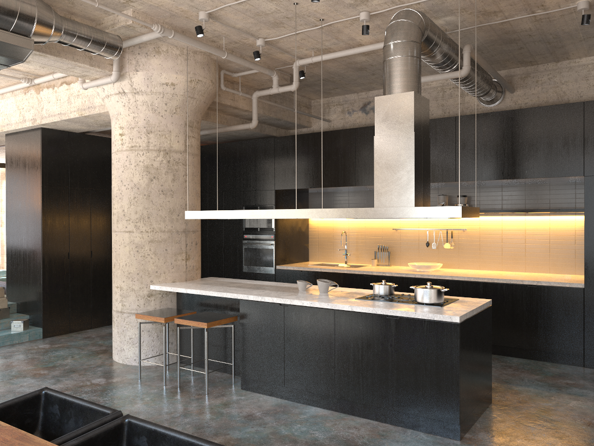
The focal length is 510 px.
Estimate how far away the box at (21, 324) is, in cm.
725.3
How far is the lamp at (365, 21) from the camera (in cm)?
522.7
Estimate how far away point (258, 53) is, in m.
5.94
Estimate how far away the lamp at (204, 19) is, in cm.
522.2
